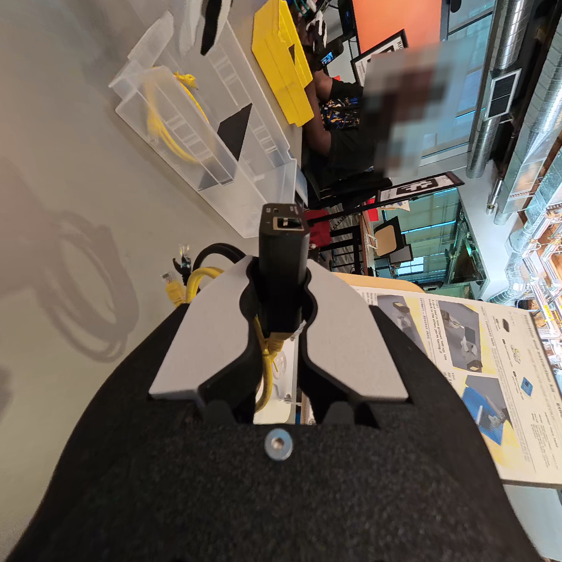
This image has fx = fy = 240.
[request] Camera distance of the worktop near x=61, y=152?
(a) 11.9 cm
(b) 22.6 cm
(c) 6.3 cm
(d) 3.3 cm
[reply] b
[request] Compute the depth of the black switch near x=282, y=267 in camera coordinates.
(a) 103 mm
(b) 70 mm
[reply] a
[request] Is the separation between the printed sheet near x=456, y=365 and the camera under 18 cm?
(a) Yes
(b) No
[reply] b
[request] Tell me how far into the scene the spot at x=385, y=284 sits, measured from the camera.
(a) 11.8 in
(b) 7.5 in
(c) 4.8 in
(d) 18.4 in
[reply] d
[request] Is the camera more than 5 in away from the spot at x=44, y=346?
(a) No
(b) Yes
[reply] b
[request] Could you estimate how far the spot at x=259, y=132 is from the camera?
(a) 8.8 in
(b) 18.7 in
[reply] b
